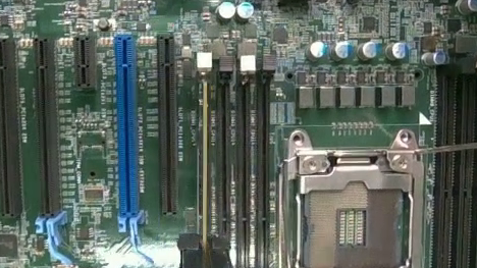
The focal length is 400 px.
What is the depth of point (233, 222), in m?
0.210
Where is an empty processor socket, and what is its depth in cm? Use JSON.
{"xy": [355, 223], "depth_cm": 21.0}
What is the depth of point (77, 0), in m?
0.204
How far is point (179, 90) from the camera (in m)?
0.207
